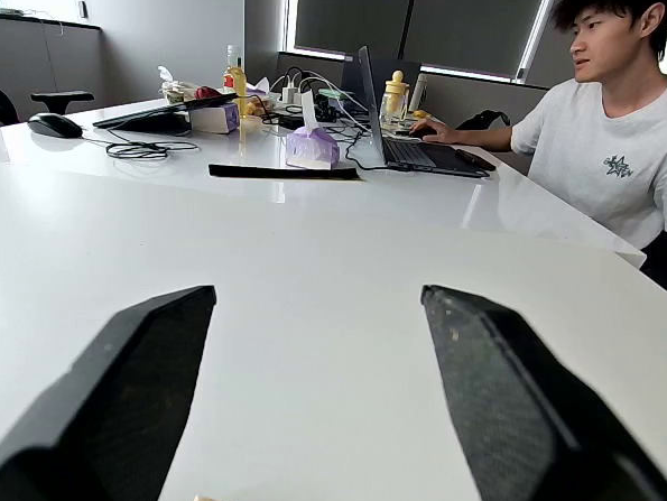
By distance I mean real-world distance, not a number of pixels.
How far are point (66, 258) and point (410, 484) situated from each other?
32.4 centimetres

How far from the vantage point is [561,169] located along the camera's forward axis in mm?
832

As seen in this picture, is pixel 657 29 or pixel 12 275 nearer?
pixel 12 275

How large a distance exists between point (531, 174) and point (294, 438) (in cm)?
96.4

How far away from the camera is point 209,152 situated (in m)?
0.66

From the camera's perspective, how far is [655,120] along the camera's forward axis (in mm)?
677

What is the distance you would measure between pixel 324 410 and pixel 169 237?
0.25m

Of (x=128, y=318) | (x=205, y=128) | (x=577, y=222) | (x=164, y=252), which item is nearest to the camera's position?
(x=128, y=318)

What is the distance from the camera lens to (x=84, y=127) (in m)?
0.71

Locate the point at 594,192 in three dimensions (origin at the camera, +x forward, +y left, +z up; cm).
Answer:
(76.5, -57.5, 12.7)

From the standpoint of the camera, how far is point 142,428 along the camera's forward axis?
0.06 metres

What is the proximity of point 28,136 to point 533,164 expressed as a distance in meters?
1.11

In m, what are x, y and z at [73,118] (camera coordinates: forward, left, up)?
(0.768, 0.572, 0.290)

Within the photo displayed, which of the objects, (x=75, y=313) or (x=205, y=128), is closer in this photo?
(x=75, y=313)

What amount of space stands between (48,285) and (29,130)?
0.58m

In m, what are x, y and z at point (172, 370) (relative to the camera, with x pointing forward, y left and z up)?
(0.073, 0.036, -0.027)

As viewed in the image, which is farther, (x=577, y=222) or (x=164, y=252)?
(x=577, y=222)

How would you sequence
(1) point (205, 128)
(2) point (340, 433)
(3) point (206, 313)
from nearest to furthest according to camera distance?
(3) point (206, 313) → (2) point (340, 433) → (1) point (205, 128)

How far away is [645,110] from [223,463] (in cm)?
93.4

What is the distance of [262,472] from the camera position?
158 mm

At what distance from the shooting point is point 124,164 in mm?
545

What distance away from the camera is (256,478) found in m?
0.16

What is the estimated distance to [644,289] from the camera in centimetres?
35.7
